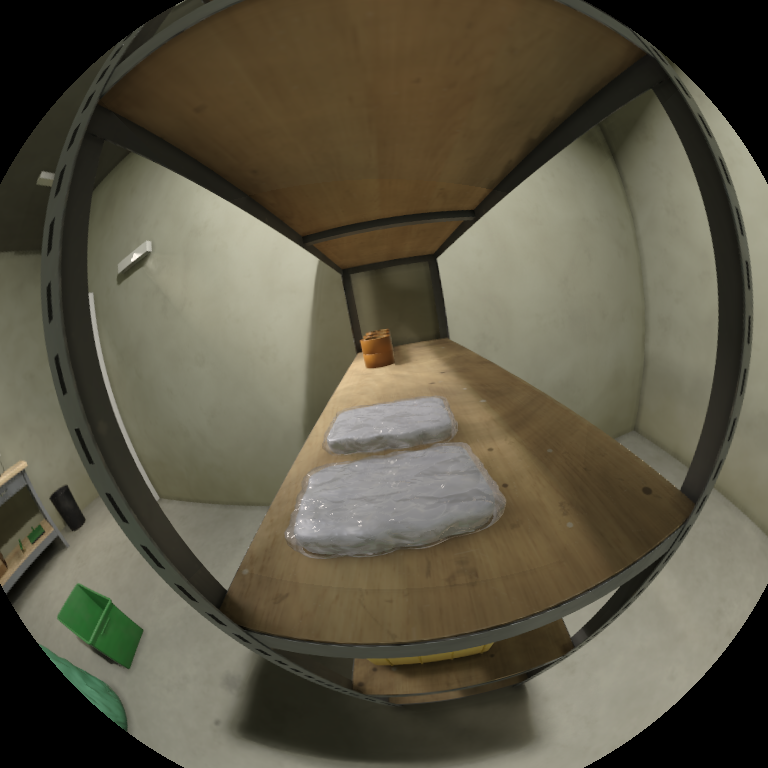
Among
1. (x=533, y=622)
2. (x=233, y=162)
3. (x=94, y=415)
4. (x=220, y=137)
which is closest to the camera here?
(x=94, y=415)

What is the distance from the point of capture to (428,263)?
1132 millimetres

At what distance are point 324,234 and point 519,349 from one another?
1.157 metres

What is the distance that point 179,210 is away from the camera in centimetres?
103.1

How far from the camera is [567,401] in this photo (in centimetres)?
136.6

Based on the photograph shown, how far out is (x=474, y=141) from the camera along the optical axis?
233 mm

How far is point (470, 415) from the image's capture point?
0.407 m

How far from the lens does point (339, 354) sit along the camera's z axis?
130.3 cm

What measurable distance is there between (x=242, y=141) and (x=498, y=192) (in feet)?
1.513

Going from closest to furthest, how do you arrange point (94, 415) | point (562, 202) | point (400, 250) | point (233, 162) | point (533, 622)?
point (94, 415) < point (533, 622) < point (233, 162) < point (400, 250) < point (562, 202)

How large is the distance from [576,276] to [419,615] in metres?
1.696

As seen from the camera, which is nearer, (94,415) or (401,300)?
(94,415)

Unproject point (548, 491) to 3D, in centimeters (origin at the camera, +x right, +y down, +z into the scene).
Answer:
(16.2, 10.6, 20.7)

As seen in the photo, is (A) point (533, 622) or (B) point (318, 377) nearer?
(A) point (533, 622)

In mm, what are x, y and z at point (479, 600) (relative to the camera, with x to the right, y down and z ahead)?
(65, 148, 127)

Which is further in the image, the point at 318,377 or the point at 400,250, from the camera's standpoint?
the point at 318,377

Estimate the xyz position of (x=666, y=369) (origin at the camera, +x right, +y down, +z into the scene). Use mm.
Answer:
(1971, -101, 1044)

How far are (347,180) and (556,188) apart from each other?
1.512m

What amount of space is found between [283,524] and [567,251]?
1718mm

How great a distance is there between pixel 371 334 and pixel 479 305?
60.1 cm

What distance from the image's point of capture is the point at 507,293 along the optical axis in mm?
1199

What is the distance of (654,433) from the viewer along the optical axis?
119.1cm

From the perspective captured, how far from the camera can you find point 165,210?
1017 millimetres
